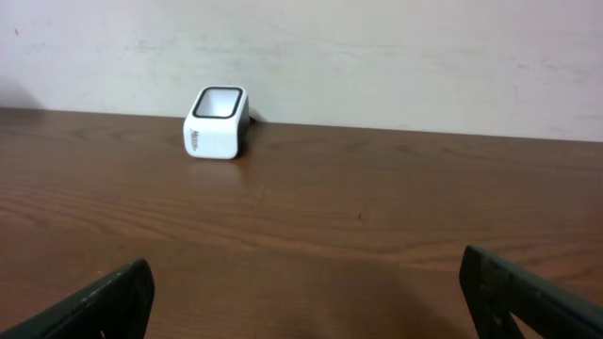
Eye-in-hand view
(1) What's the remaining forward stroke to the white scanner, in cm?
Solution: 38.4cm
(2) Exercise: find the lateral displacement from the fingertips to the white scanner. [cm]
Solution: left 12.8cm
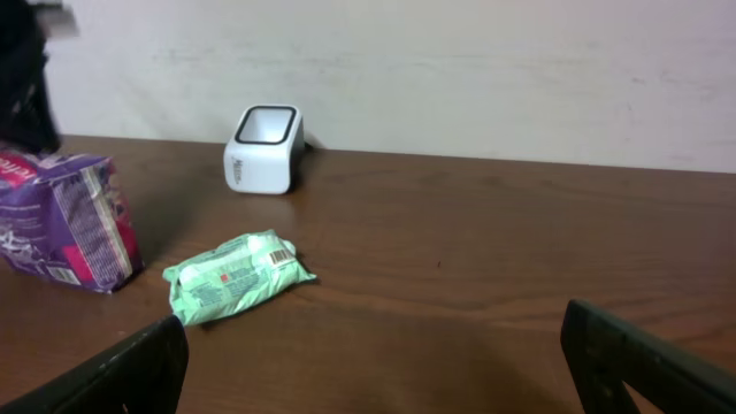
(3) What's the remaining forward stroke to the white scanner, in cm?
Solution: 38.5cm
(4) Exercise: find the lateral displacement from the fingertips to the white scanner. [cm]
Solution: left 12.8cm
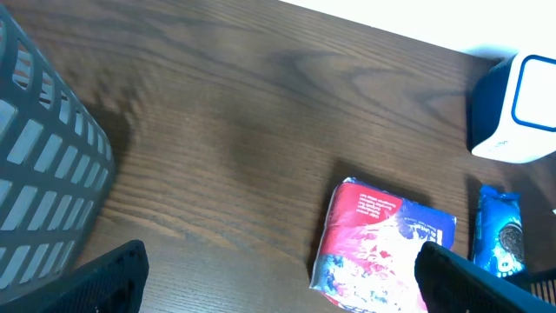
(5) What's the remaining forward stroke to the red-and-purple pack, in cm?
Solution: 15.2cm
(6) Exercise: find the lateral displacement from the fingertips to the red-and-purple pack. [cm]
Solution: right 10.0cm
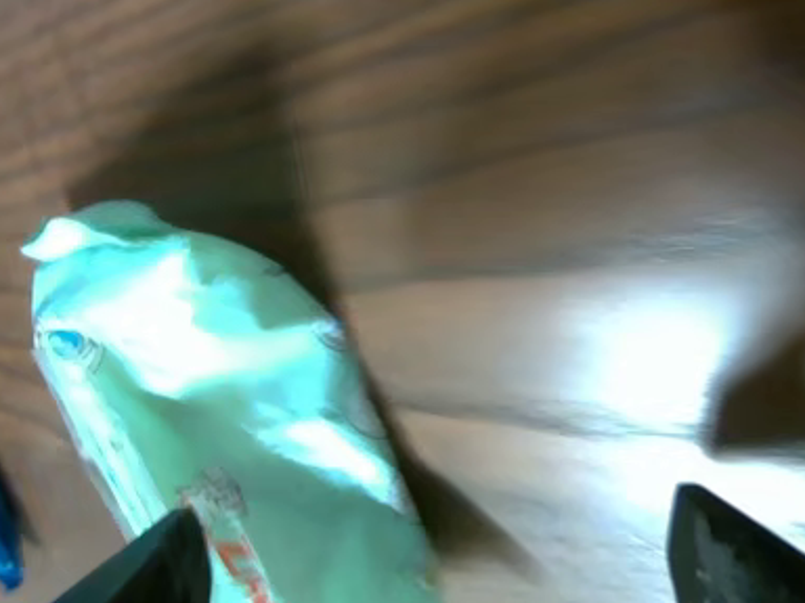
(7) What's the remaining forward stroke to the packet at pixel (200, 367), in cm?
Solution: 3.3cm
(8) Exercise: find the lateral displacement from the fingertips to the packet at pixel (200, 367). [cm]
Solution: left 3.9cm
